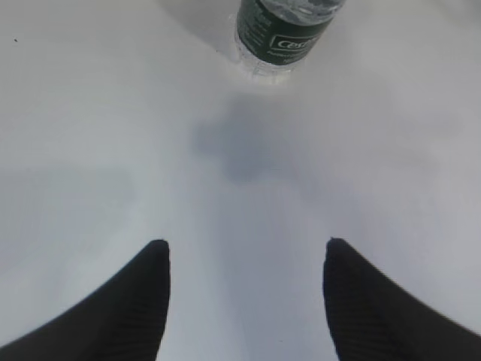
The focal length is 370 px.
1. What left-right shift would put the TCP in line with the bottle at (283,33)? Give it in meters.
right: 0.020 m
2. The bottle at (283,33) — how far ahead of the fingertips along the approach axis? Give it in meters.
~0.107 m
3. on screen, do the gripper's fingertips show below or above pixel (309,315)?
above
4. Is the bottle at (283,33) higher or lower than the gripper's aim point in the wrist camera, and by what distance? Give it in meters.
up: 0.069 m
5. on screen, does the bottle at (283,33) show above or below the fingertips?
above
